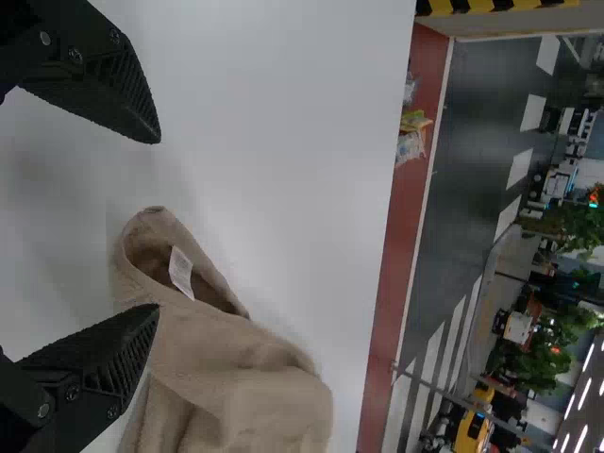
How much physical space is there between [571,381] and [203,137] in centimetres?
1379.2

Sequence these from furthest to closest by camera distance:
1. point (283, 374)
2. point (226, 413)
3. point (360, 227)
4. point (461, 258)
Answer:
point (461, 258) → point (360, 227) → point (283, 374) → point (226, 413)

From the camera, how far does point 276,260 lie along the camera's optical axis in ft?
1.180

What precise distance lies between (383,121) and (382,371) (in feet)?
10.685

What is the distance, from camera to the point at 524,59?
463.5 centimetres

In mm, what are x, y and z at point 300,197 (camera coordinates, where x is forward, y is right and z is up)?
(364, -1, 25)

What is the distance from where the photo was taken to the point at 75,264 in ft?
0.703

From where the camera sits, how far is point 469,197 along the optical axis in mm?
4183

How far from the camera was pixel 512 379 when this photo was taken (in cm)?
959.3

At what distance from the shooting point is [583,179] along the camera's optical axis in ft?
37.506

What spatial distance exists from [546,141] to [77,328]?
10.244 meters

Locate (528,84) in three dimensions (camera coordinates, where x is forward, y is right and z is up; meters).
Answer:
(5.186, 3.203, 1.959)

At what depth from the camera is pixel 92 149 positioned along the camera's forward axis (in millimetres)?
205

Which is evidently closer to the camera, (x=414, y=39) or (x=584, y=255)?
(x=414, y=39)

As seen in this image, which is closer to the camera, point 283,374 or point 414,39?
point 283,374

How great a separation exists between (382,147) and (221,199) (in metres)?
0.254

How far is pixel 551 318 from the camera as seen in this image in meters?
11.240

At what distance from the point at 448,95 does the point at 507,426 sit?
266.6 cm

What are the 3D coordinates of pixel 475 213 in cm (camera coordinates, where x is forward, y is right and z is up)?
(459.7, 216.3, 11.4)

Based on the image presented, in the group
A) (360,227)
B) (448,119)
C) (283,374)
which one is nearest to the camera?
(283,374)

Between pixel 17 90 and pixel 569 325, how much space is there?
13.750 meters

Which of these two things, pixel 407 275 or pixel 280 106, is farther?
pixel 407 275

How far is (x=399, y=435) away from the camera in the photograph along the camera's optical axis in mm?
4447
